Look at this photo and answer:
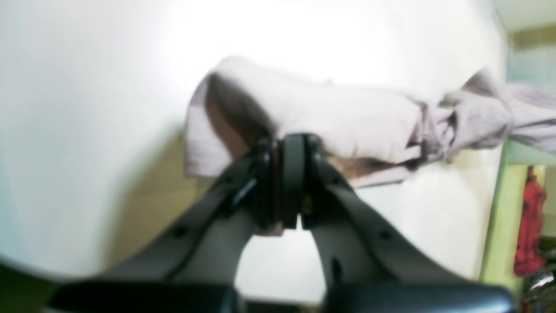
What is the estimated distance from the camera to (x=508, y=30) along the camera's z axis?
2.168 ft

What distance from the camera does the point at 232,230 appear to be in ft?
0.263

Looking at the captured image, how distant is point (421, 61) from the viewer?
16.30 inches

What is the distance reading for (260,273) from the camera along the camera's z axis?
0.789ft

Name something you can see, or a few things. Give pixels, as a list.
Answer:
- t-shirt (347, 117)

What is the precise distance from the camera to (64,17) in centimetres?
16.1

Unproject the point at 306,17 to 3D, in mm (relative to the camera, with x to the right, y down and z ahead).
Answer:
(28, -167, 277)

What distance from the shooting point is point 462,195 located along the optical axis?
0.505m

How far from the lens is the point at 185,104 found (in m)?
0.203

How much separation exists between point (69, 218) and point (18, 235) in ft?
0.088

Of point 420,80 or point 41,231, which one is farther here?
point 420,80

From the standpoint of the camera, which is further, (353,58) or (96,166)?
(353,58)

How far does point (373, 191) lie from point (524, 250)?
36.69 inches

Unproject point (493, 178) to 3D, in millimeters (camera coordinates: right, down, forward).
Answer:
(563, 51, 624)

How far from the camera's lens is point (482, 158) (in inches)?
22.31

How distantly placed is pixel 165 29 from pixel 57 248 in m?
0.181

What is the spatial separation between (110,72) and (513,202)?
1.050 m

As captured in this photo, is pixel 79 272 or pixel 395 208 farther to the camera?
pixel 395 208
